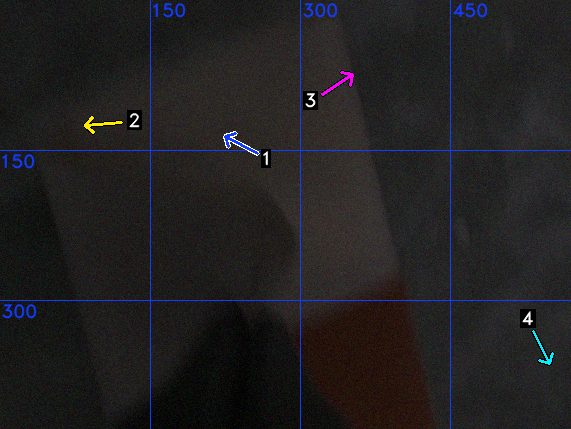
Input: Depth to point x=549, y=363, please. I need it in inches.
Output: 11.5 inches
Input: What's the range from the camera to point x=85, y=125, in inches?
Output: 7.3 inches
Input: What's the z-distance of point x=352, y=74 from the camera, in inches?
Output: 8.3 inches
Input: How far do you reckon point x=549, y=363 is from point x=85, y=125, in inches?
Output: 7.2 inches
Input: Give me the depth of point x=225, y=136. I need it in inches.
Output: 7.8 inches
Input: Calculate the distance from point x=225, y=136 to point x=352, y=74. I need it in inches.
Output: 1.4 inches
